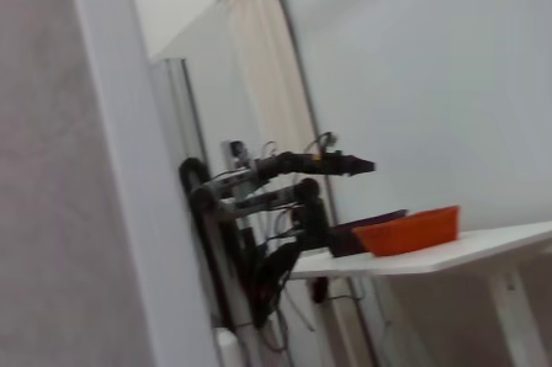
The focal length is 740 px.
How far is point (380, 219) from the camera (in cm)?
222.7
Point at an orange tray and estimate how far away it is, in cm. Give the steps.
Position in the image: (435, 227)
Opposite edges: (363, 244), (457, 222)
Size in the image = √((457 - 363)² + (244 - 222)²) = 97 px
Real size ≈ 25.2 cm
Depth = focal length × real size / size in the image = 740 × 25.2 / 97 = 192.2 cm
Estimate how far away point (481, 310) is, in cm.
222.3
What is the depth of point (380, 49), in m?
2.345
